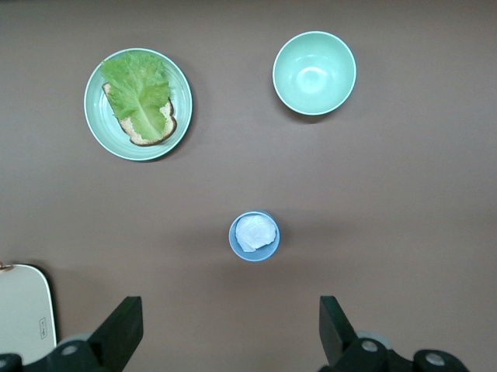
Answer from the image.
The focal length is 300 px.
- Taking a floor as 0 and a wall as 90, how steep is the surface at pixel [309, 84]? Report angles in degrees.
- 1 degree
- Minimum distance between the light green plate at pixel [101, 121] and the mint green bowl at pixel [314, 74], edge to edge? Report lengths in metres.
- 0.15 m
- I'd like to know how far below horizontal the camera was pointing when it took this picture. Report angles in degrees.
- 85 degrees
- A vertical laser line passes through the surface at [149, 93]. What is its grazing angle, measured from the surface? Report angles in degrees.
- 68 degrees
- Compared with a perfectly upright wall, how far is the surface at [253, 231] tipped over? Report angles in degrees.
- 90 degrees
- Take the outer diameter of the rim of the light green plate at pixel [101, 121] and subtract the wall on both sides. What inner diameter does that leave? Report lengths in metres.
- 0.19 m
